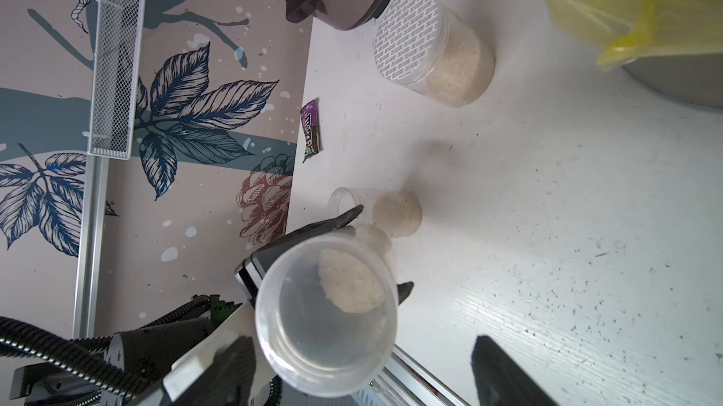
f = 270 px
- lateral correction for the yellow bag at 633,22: right
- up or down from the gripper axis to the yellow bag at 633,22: up
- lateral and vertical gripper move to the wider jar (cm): right: 6, up: 8
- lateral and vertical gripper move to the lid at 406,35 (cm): right: 4, up: 10
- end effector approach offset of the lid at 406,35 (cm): 24
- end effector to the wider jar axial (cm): 22
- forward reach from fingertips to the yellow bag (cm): 7
